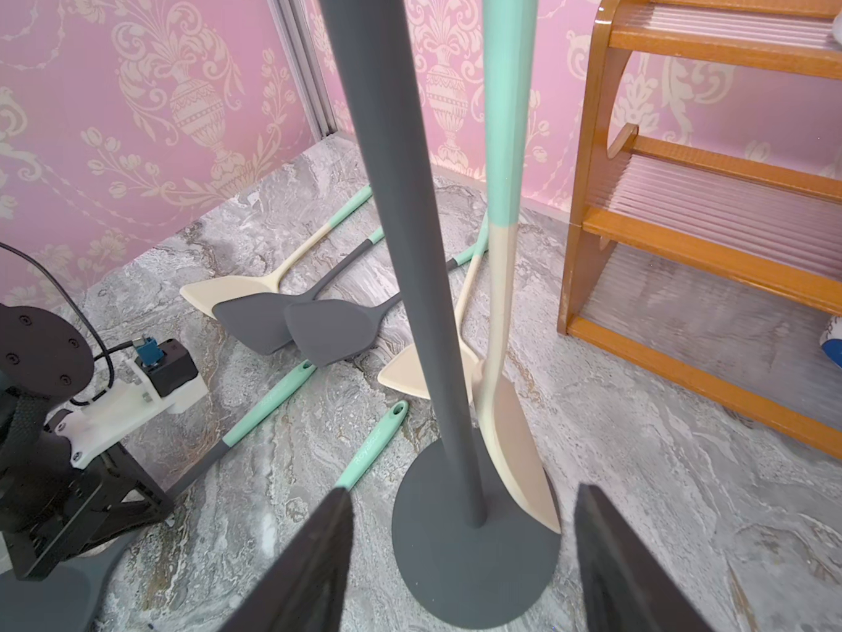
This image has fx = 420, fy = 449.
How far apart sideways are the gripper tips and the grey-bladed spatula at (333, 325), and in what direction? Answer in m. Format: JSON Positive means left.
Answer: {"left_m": 0.145}
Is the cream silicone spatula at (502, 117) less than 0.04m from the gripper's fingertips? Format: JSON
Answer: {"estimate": false}
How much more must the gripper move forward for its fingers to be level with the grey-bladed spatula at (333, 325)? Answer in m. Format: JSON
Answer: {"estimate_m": 0.328}
